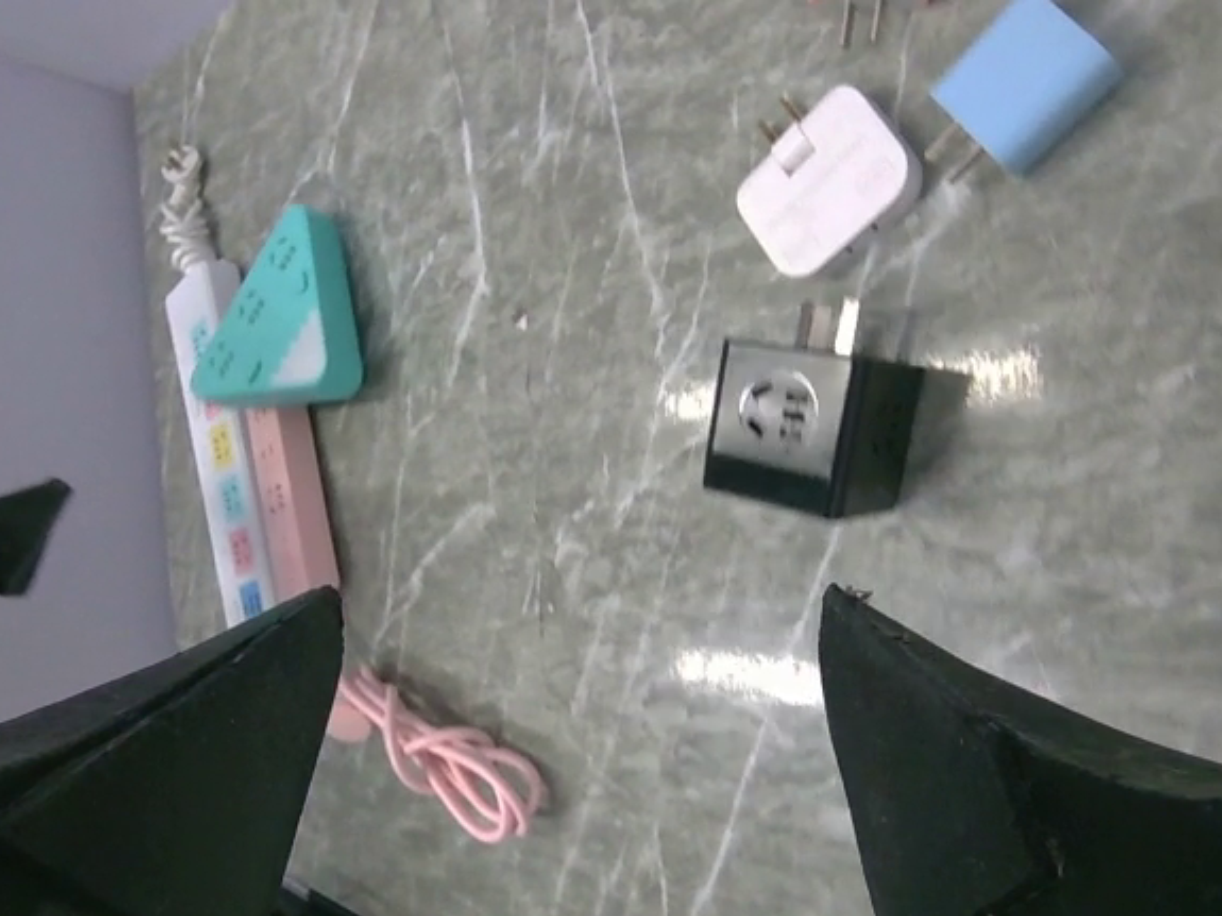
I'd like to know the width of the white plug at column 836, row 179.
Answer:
6.6 centimetres.
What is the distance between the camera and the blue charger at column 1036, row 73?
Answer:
26.8 centimetres.
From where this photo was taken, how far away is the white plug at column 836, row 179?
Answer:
32.5 centimetres.
